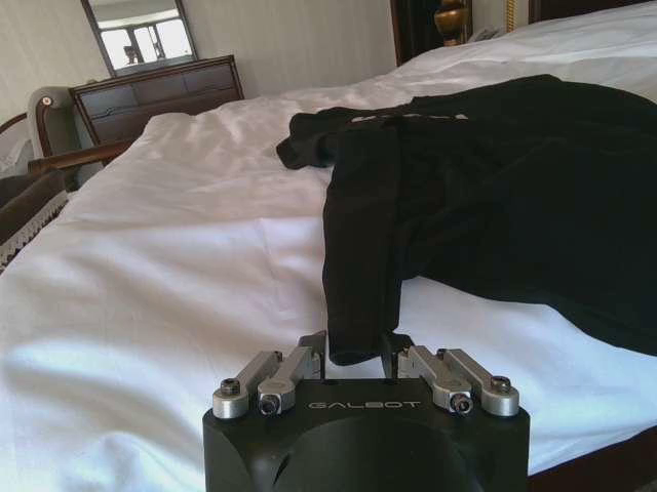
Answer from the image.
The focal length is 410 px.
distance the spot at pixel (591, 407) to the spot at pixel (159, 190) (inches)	18.1
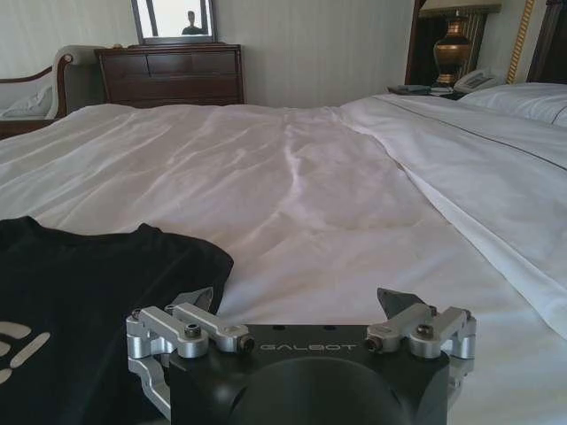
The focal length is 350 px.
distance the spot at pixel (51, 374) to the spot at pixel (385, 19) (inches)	139.0
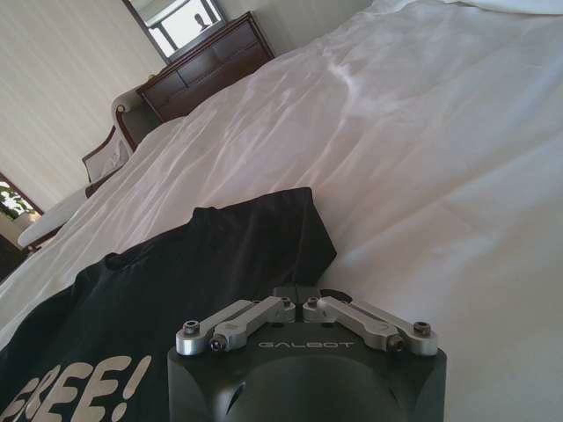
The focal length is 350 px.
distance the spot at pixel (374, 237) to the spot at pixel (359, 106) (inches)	11.0
